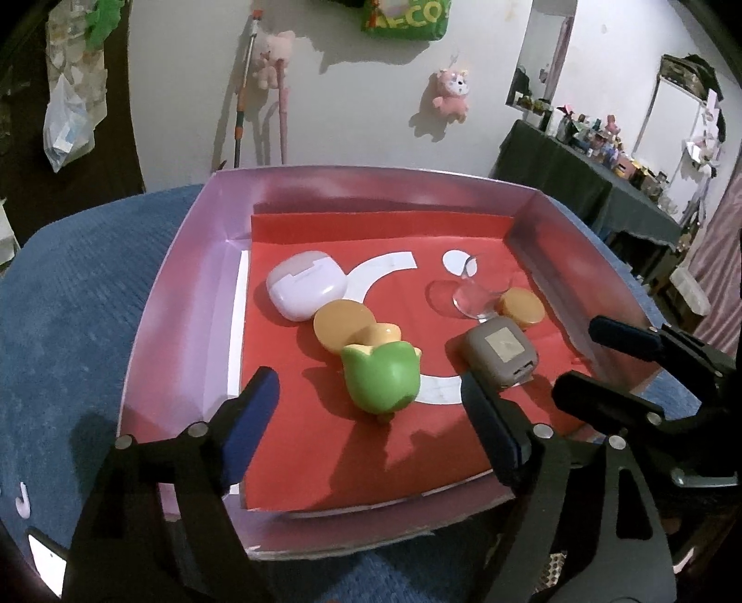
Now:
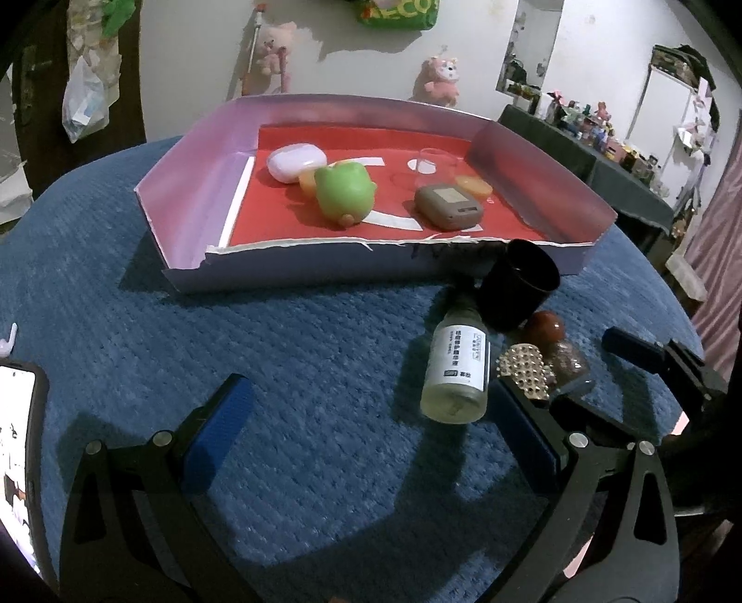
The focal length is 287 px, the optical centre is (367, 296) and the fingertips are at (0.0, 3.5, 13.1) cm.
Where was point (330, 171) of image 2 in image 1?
[366, 356]
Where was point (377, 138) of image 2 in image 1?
[405, 222]
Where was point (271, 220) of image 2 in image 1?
[288, 408]
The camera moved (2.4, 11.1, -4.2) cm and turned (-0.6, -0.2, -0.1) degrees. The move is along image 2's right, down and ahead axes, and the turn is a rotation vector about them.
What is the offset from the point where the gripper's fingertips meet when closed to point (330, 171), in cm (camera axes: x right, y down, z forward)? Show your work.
Match in image 1: (366, 356)
Lens distortion: small
With the camera's turn undone = (366, 356) rotated by (0.6, 0.2, 0.1) degrees = (367, 353)
Disparity in y = 353 − 171 = 182 px
Pixels from centre = 353 − 296 = 57 px
Depth = (focal length × move down − pixels from centre × move ahead) / disparity = (287 × 11.1 − 57 × (-4.2)) / 182 = (3185.7 − (-239.4)) / 182 = 3425.1 / 182 = 18.8 cm
Right of the camera ≈ -2.6 cm
Down from the camera ≈ -8.8 cm
Offset = (right, down, depth) − fingertips = (-2.6, -8.8, 18.8) − (0.0, 3.5, 13.1) = (-2.6, -12.3, 5.7) cm
Is that point where the fingertips would close? no
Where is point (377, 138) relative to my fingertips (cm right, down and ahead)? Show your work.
Match in image 1: (405, 222)
Lens distortion: too large to triangulate
Depth by eye ≈ 29.2 cm
Right of the camera ≈ 1.1 cm
Down from the camera ≈ -18.0 cm
Offset = (right, down, depth) − fingertips = (1.1, -18.0, 29.2) − (0.0, 3.5, 13.1) = (1.1, -21.5, 16.1) cm
Is that point where the fingertips would close? no
